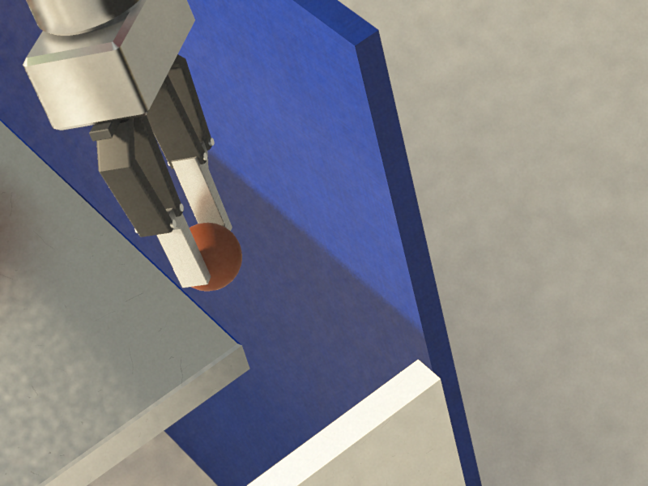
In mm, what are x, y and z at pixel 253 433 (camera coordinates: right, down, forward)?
(-73, 198, 2163)

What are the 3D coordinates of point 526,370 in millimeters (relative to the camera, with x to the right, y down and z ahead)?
(242, 152, 2487)

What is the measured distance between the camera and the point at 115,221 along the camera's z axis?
2.126 metres

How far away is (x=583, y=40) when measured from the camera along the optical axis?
9.357ft

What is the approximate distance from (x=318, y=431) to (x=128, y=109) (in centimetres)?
89.6

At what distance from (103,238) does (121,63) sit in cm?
47.1

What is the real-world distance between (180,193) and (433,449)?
71.2 centimetres

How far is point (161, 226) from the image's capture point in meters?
1.142

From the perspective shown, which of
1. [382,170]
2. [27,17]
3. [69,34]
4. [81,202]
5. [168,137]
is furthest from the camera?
[27,17]

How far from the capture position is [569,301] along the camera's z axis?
2.546 m

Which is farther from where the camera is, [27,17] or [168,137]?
[27,17]

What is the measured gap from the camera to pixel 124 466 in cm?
250.5

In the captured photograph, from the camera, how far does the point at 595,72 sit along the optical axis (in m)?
2.806

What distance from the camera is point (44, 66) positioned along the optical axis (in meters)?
1.089

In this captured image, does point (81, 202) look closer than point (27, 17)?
Yes

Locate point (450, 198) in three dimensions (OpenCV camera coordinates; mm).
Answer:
(164, -57, 2700)

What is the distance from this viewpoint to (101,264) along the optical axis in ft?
4.980

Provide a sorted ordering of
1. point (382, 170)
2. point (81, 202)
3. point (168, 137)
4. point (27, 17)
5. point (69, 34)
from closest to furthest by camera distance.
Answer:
point (69, 34) → point (168, 137) → point (382, 170) → point (81, 202) → point (27, 17)

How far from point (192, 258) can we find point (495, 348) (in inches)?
54.30

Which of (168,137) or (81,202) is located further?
(81,202)

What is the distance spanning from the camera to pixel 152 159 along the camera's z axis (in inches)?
44.86

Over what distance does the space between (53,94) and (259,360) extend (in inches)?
35.54

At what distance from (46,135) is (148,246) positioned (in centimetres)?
18.0
